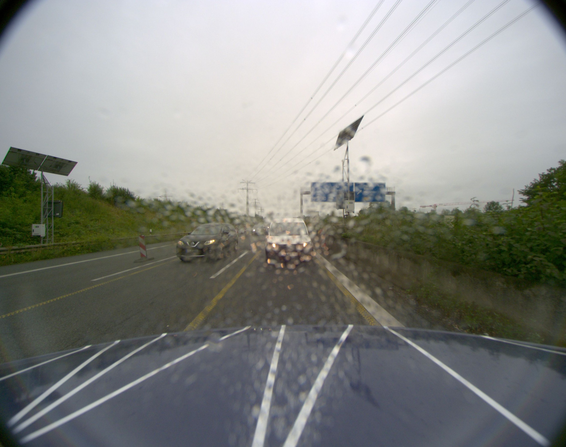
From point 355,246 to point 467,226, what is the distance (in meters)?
4.24

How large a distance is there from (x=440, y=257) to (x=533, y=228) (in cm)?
125

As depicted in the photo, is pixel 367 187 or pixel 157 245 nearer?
pixel 157 245

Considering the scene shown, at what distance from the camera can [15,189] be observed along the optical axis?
16.5m

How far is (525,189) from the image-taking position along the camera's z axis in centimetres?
2970

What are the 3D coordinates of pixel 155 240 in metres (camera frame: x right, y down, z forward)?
(-12.22, 1.37, 18.82)

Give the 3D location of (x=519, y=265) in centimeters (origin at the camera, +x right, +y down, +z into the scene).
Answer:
(260, 44, 220)

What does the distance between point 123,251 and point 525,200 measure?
48259 mm

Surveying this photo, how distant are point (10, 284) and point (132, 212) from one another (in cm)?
2519

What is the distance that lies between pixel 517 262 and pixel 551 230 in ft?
1.50

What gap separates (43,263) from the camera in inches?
390

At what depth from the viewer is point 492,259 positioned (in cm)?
243

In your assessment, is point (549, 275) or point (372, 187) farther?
point (372, 187)

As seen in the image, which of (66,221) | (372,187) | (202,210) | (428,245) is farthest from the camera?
(202,210)

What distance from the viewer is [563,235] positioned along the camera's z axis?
6.78 ft

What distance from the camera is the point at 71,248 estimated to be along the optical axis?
1174 centimetres

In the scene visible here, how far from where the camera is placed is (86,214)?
1984 cm

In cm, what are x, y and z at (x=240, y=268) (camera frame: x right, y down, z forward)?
(-166, 163, 758)

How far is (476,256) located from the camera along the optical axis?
101 inches

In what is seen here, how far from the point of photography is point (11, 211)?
13.1 metres

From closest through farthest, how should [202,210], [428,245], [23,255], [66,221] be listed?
[428,245] < [23,255] < [66,221] < [202,210]

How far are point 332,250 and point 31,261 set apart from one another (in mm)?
15014
